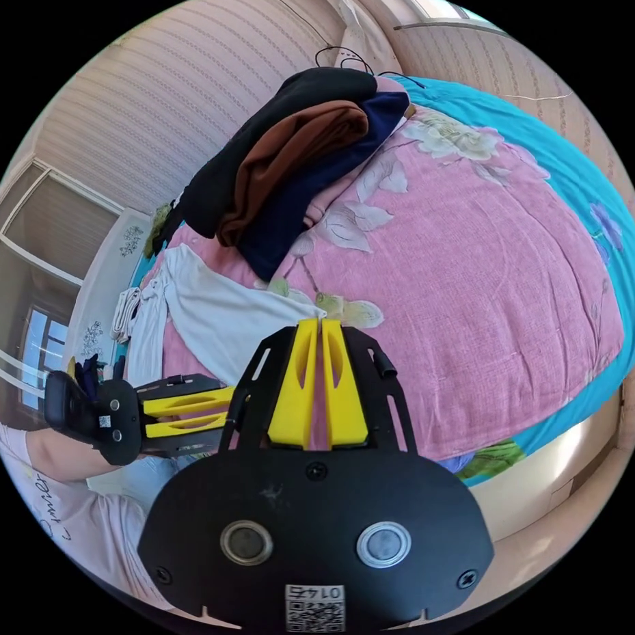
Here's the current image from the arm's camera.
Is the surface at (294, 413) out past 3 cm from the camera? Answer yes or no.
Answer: Yes
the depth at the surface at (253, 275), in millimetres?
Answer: 285 mm
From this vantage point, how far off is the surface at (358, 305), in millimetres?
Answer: 185 mm
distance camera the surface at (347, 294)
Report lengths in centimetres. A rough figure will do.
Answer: 19 cm
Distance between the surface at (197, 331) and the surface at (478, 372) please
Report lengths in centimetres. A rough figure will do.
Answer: 40 cm
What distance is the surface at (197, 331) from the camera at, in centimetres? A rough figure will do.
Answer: 32 cm
